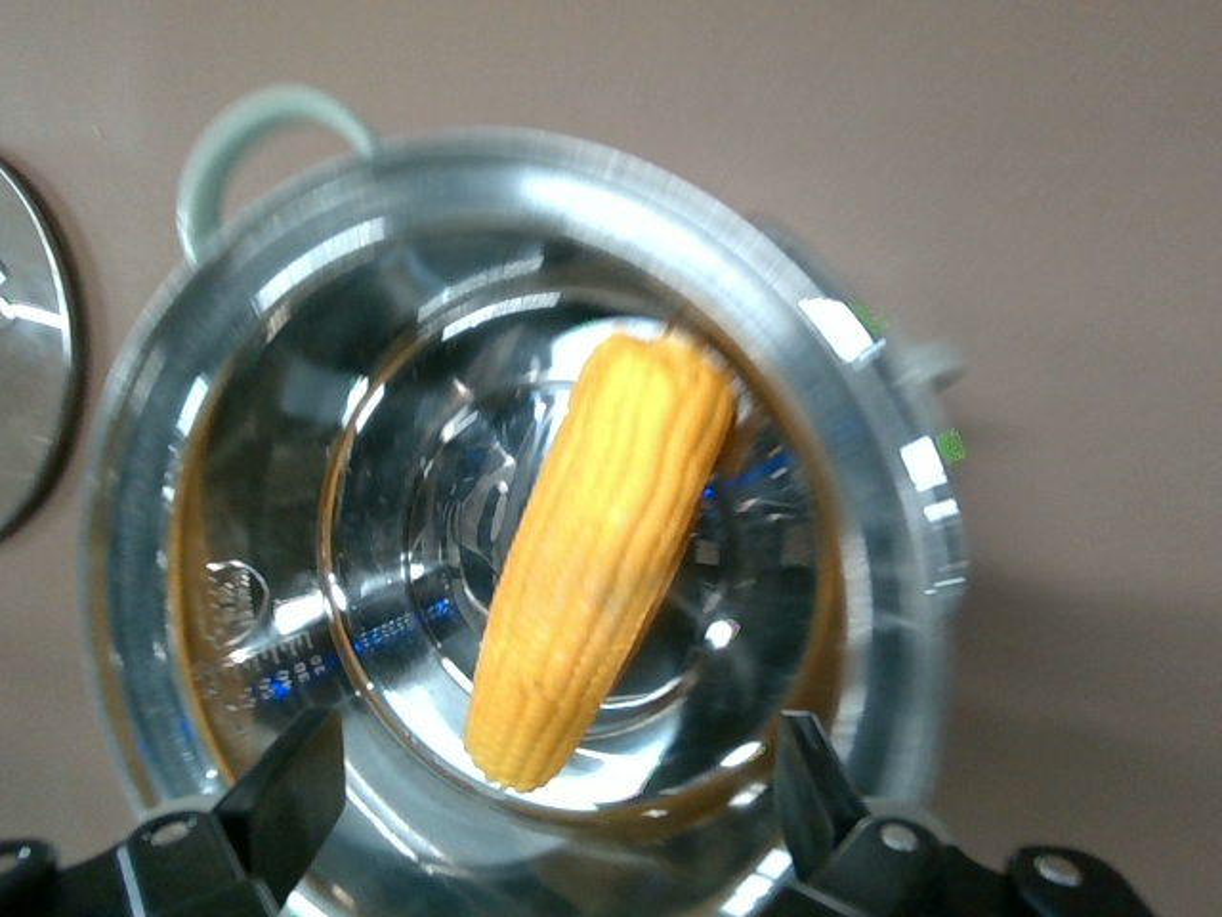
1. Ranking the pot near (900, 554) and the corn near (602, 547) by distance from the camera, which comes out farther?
the corn
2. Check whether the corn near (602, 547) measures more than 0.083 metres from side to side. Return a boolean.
false
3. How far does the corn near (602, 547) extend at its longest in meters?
0.149 metres
